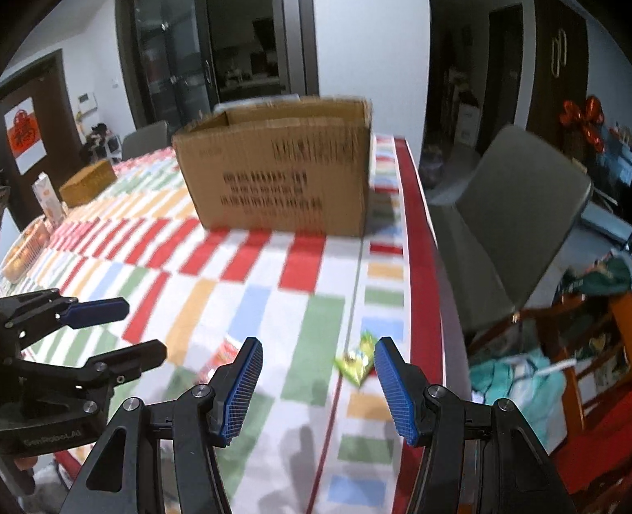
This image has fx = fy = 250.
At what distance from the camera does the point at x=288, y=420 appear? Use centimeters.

16.7 cm

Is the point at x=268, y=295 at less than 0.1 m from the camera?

no

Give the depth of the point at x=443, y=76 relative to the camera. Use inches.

105.7 in

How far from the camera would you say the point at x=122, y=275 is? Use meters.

0.299 m

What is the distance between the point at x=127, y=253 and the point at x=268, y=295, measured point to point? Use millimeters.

281 mm

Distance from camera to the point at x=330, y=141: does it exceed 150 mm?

yes

